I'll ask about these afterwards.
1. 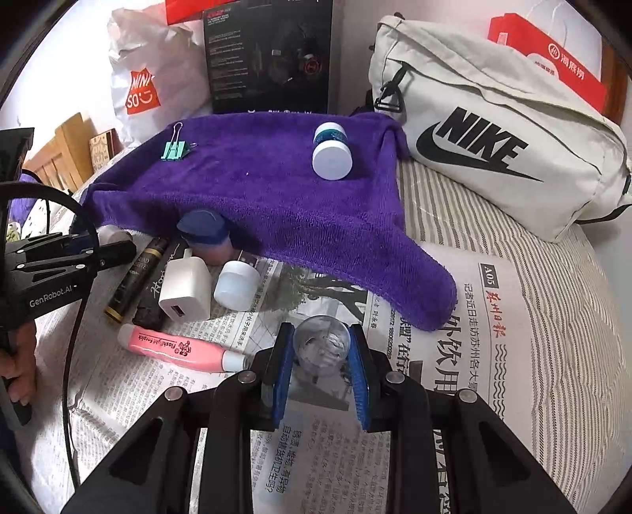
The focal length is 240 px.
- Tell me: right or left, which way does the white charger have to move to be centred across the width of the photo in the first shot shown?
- Right
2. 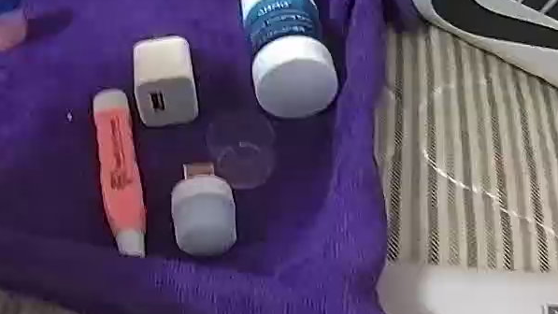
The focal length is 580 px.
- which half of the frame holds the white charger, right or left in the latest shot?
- Left
